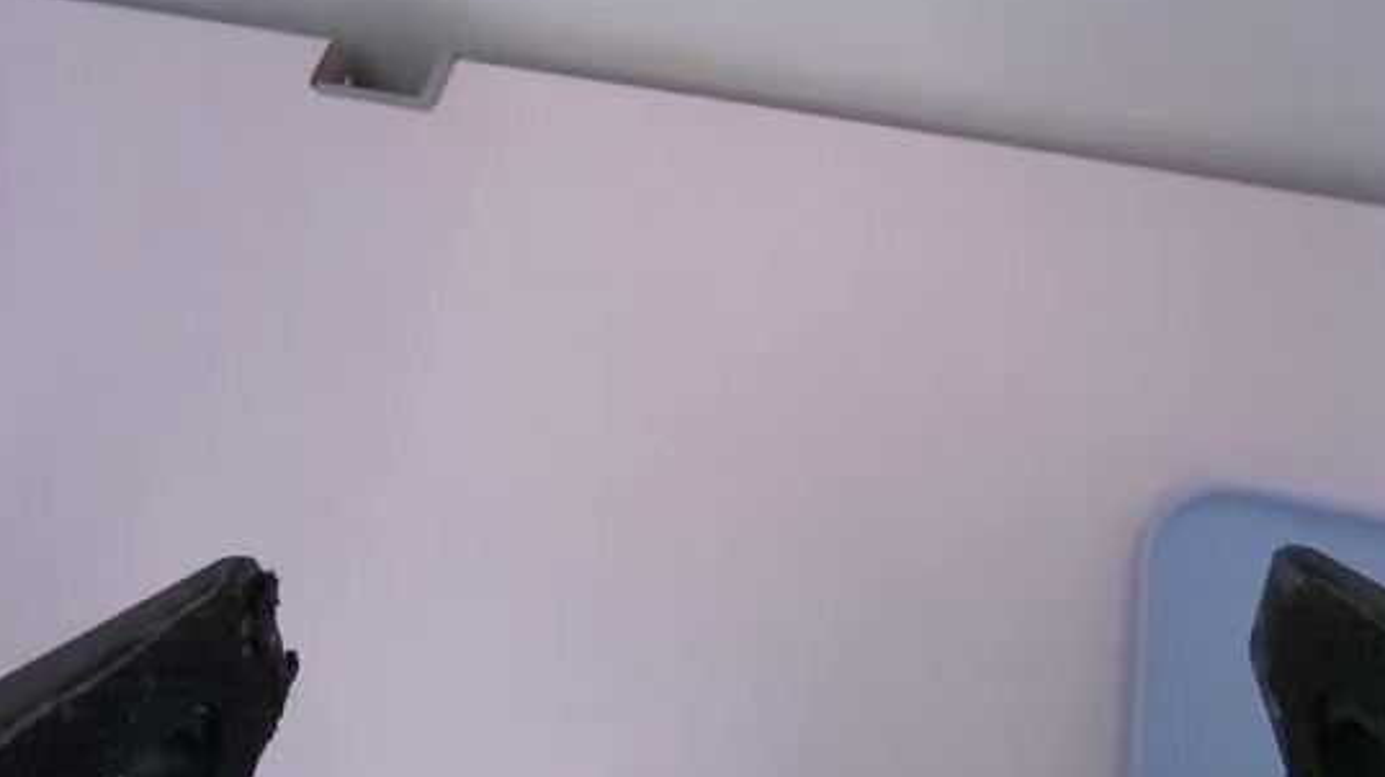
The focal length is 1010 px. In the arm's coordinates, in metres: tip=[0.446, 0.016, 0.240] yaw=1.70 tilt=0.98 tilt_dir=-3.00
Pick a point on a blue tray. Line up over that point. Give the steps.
Blue tray: pixel (1224, 639)
Where the gripper would land: (788, 765)
Offset right in the picture ≈ 0.152 m
Offset up in the picture ≈ 0.038 m
Picture right, in the arm's axes = (cos(yaw), sin(yaw)) = (cos(1.70), sin(1.70)) = (-0.129, 0.992)
Picture up, in the arm's axes = (-sin(yaw), cos(yaw)) = (-0.992, -0.129)
Move = offset right × picture right + offset up × picture up = 0.152 × (-0.129, 0.992) + 0.038 × (-0.992, -0.129) = (-0.057, 0.146) m
Target = tip + move = (0.446, 0.016) + (-0.057, 0.146) = (0.389, 0.162) m
Length of the move = √((-0.057)² + 0.146²) = 0.157 m
Already lined up (within 0.02 m)? 0.157 ≥ 0.02, so no
